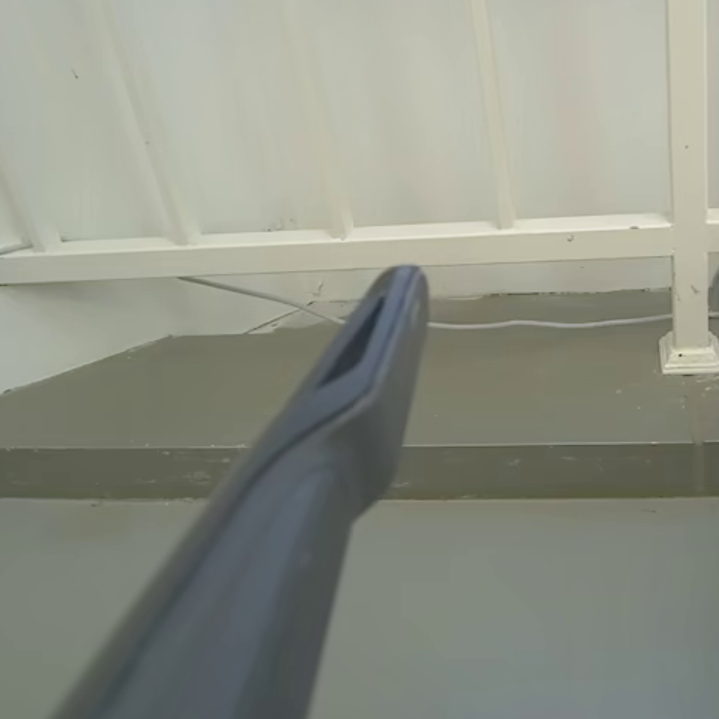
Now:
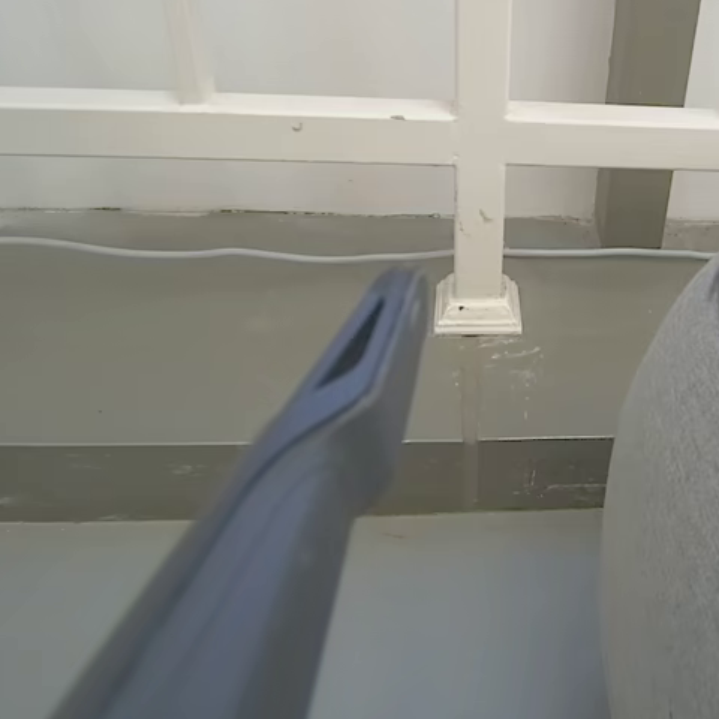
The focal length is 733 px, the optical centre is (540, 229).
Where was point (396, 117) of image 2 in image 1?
[631, 227]
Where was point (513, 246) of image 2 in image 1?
[710, 311]
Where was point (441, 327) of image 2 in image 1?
[665, 365]
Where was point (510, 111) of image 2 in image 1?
[709, 216]
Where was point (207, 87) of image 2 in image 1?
[511, 216]
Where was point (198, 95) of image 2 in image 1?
[508, 222]
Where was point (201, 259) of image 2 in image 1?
[491, 330]
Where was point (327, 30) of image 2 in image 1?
[564, 163]
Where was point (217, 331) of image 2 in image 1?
[515, 376]
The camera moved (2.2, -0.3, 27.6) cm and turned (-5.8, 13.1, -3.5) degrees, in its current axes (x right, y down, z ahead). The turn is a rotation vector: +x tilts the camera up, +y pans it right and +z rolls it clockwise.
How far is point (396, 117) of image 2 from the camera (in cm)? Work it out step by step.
Same point in image 1: (631, 227)
Lens distortion: small
Corrected for the turn = (631, 227) rotated by (5.8, -13.1, 3.5) degrees = (465, 153)
Parallax in x = 465 - 396 = 69 px
Pixels from centre = 465 - 540 = -75 px
Depth = (focal length · move right - pixels from centre · move ahead) / parallax = (733 · 2.2 - (-75) · 27.6) / 69 = (1612.6 - (-2070)) / 69 = 3682.6 / 69 = 53.4 cm
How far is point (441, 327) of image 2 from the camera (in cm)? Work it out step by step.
Same point in image 1: (665, 365)
Lens distortion: small
Corrected for the turn = (665, 365) rotated by (5.8, -13.1, 3.5) degrees = (490, 290)
Parallax in x = 490 - 441 = 49 px
Pixels from centre = 490 - 540 = -50 px
Depth = (focal length · move right - pixels from centre · move ahead) / parallax = (733 · 2.2 - (-50) · 27.6) / 49 = (1612.6 - (-1380)) / 49 = 2992.6 / 49 = 61.1 cm
